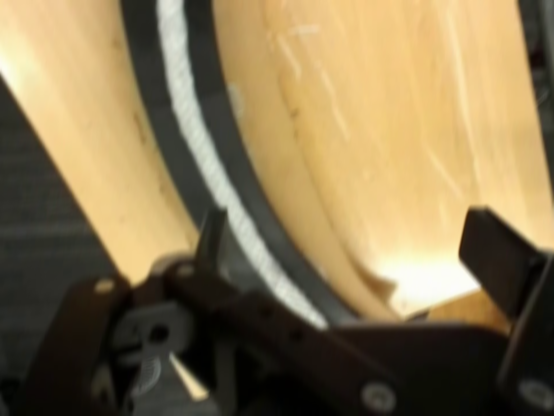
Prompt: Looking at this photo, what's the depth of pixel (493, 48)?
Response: 40.5 cm

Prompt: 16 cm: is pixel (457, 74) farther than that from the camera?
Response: Yes

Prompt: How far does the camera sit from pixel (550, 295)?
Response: 9.8 cm

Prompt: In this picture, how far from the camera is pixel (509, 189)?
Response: 44.7 cm

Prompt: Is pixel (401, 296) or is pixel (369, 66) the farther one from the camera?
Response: Pixel (401, 296)

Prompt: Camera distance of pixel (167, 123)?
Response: 34.8 cm

